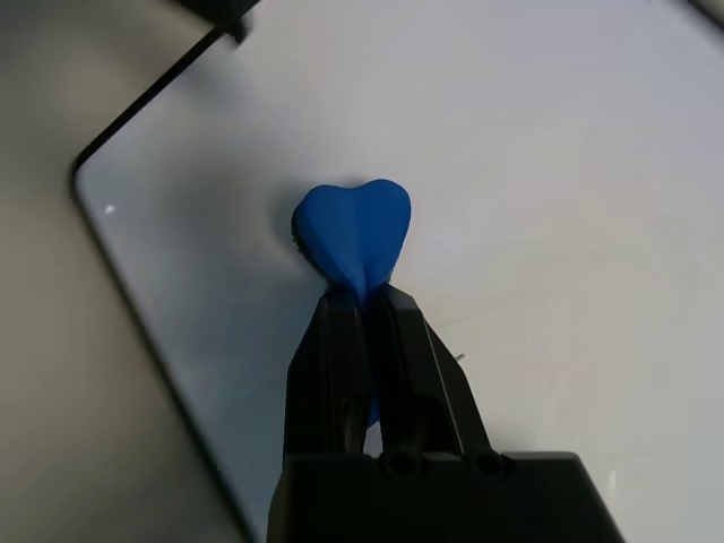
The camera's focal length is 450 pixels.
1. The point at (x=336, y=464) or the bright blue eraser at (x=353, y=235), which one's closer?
point at (x=336, y=464)
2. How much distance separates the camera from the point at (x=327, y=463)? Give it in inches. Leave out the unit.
2.6
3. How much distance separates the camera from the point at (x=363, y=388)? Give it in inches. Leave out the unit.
3.3
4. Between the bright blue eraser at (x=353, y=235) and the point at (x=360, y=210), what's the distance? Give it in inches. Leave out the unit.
0.3
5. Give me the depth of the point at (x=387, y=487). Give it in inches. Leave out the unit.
2.5
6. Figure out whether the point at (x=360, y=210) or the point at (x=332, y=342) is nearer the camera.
point at (x=332, y=342)
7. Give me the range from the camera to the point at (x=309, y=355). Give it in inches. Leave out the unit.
3.6
